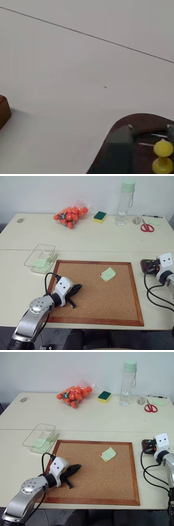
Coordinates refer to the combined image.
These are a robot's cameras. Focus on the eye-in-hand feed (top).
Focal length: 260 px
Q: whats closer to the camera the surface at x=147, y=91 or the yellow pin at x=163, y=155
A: The yellow pin at x=163, y=155, it seems.
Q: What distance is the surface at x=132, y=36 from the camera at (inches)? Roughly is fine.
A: Close to 9 in.
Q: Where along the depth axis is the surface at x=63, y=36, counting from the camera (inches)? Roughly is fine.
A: The depth is 8 in.
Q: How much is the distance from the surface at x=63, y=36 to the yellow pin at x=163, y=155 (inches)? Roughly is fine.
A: Approximately 6 in.
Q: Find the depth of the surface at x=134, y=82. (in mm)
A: I'd say 181 mm.
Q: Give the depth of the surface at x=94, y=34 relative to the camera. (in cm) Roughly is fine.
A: 22 cm from the camera.
